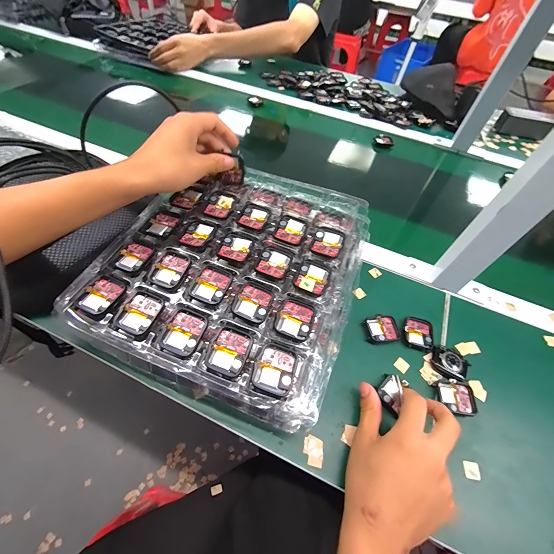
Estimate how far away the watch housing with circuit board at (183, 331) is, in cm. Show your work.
Endpoints: (196, 315), (176, 355)
True size ≈ 4.4 cm
Size in pixels = √((196 − 176)² + (355 − 315)²) = 45 px
Focal length ≈ 280 px
Distance from the camera = focal length × true size / size in pixels = 280 × 4.4 / 45 = 27.4 cm
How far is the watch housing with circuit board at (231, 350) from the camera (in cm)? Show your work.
Endpoints: (238, 333), (220, 375)
True size ≈ 4.4 cm
Size in pixels = √((238 − 220)² + (375 − 333)²) = 46 px
Distance from the camera = focal length × true size / size in pixels = 280 × 4.4 / 46 = 26.8 cm
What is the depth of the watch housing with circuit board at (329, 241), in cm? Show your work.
Endpoints: (313, 238), (342, 247)
True size ≈ 3.7 cm
Size in pixels = √((342 − 313)² + (247 − 238)²) = 30 px
Distance from the camera = focal length × true size / size in pixels = 280 × 3.7 / 30 = 34.5 cm
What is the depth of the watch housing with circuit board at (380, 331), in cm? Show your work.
Endpoints: (362, 325), (396, 325)
True size ≈ 4.6 cm
Size in pixels = 396 − 362 = 34 px
Distance from the camera = focal length × true size / size in pixels = 280 × 4.6 / 34 = 37.9 cm
